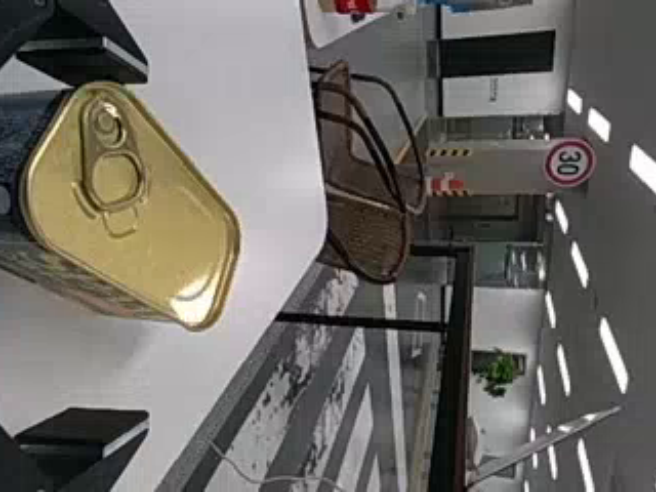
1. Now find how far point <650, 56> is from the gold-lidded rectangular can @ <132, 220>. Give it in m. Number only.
5.54
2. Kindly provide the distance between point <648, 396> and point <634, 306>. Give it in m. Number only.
0.93
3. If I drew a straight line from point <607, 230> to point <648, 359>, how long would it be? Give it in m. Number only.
1.85
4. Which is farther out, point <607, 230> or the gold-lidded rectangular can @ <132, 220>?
point <607, 230>
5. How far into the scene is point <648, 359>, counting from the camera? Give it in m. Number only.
4.17
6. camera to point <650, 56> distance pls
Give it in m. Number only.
4.18
